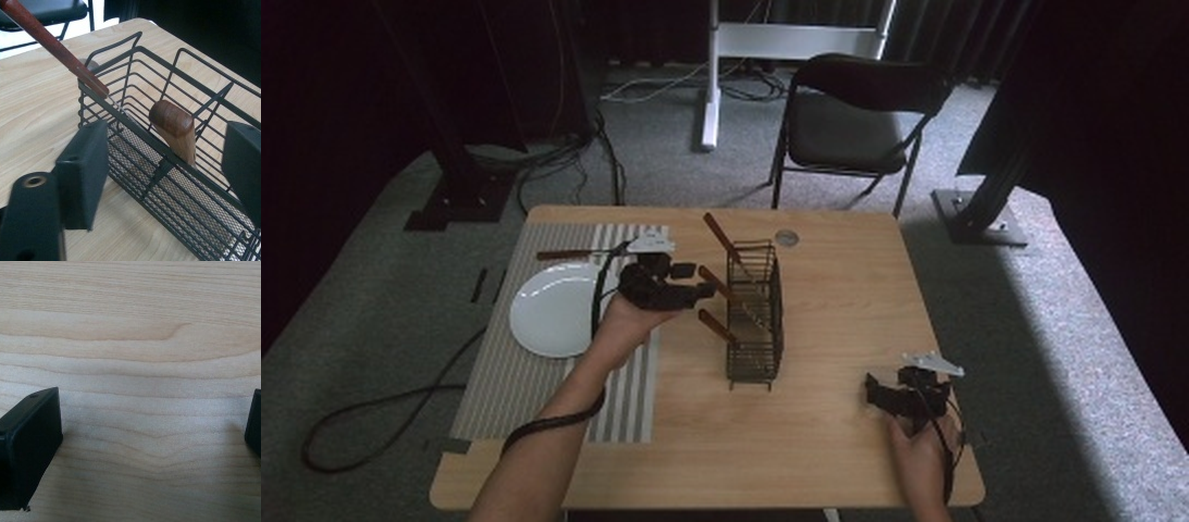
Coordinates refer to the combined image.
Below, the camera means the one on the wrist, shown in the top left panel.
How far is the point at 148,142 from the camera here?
0.551 feet

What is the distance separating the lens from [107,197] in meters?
0.263

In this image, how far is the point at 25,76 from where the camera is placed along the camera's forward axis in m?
0.366

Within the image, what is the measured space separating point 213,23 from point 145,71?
1.029 m

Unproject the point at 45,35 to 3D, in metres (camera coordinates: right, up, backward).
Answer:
(-0.053, 0.060, -0.152)

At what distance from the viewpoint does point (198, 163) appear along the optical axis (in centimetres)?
31.5

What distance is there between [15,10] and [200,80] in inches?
14.36

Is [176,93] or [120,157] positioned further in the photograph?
[176,93]

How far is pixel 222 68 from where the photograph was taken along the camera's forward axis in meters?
0.484

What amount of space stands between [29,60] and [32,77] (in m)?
0.044

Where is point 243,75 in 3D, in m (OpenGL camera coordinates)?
(0.612, 0.298, -1.244)

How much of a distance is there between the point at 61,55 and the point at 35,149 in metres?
0.159

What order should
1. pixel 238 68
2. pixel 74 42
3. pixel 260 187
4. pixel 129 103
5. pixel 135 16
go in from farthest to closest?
pixel 135 16
pixel 238 68
pixel 74 42
pixel 129 103
pixel 260 187

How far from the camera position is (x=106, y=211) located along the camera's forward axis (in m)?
0.253

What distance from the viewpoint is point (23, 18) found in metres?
0.141

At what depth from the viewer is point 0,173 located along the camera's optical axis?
26.2 centimetres

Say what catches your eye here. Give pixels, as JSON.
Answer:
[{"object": "wire basket", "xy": [175, 179]}]

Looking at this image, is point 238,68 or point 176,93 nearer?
point 176,93
